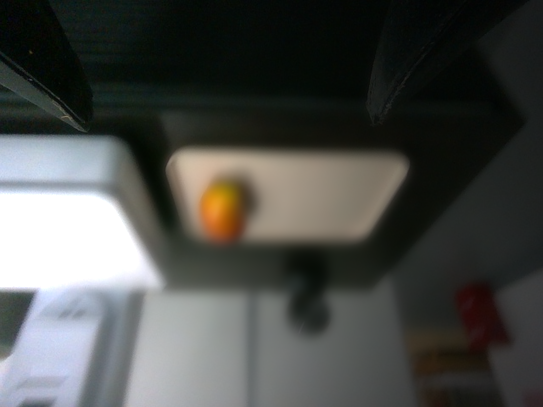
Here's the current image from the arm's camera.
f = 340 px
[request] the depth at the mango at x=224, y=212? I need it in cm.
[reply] 43.8 cm
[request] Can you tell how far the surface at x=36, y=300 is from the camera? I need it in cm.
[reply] 62.0 cm
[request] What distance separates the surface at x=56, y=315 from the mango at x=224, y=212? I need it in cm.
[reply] 38.9 cm
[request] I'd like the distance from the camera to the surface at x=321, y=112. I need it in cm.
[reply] 36.9 cm
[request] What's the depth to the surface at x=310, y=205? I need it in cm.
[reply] 51.4 cm
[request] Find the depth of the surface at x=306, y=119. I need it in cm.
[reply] 37.6 cm
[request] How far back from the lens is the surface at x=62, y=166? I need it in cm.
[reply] 34.3 cm
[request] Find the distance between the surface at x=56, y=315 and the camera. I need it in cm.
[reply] 58.6 cm
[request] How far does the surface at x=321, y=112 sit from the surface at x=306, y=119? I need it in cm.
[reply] 1.8 cm
